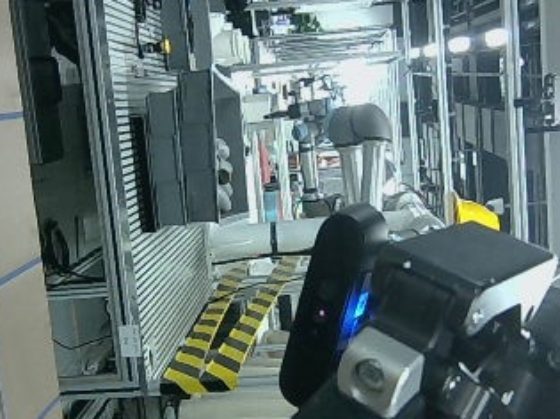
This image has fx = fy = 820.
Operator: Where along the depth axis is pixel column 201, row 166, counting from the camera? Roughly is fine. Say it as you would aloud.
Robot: Two hundred fifteen centimetres.
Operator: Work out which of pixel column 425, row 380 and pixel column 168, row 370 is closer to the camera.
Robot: Pixel column 425, row 380.
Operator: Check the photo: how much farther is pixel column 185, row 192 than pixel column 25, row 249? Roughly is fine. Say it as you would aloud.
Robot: Eighty-five centimetres.
